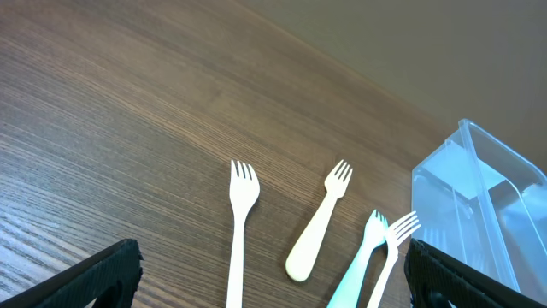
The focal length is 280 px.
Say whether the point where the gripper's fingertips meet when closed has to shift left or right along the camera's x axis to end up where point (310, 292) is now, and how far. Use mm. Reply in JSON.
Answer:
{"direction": "right", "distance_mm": 30}

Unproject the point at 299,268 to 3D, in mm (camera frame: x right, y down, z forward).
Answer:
(21, 93, 226)

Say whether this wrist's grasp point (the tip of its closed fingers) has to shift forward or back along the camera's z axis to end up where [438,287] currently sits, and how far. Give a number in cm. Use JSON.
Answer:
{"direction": "back", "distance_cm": 1.9}

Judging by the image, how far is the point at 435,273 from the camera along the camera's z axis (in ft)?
0.253

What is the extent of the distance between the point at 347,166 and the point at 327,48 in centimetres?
30.3

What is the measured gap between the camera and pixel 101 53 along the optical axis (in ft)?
0.953

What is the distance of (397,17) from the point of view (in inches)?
18.83

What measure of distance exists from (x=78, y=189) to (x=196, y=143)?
4.09 inches

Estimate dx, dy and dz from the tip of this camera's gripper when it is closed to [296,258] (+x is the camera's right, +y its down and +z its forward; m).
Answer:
(0.020, 0.053, 0.135)

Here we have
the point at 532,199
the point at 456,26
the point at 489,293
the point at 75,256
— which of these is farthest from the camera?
the point at 456,26

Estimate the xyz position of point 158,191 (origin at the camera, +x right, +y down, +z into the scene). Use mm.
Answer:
(-93, 30, 223)

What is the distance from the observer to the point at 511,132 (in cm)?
57.1

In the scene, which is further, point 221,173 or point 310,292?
point 221,173

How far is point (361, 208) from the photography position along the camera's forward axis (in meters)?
0.316

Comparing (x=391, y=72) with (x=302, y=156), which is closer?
(x=302, y=156)

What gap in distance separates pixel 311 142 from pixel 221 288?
0.207 m

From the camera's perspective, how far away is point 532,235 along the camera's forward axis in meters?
0.353

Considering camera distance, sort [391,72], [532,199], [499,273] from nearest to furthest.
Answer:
1. [499,273]
2. [532,199]
3. [391,72]

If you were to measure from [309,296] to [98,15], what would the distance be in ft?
1.255

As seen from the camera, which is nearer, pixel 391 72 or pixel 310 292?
pixel 310 292

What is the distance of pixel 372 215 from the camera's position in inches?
12.02

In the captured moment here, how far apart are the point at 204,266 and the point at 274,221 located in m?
0.075

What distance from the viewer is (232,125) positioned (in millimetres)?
309

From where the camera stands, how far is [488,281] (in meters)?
0.065

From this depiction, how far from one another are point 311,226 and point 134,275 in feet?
0.612

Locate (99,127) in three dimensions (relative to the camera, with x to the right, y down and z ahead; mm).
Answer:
(-149, -23, 236)

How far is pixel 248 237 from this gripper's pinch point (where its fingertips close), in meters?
0.143
